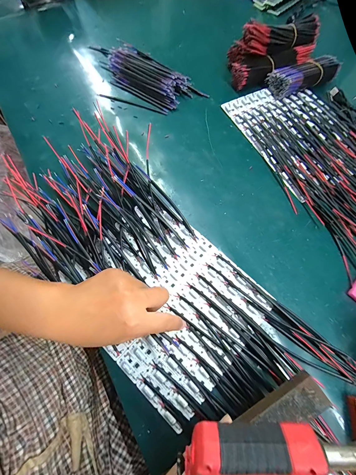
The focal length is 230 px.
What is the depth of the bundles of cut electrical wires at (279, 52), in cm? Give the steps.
Opposite edges: (227, 53), (312, 52)
True size ≈ 17.1 cm
Size in the image = √((312 - 227)² + (53 - 52)²) = 85 px
Depth = focal length × true size / size in the image = 230 × 17.1 / 85 = 46.3 cm
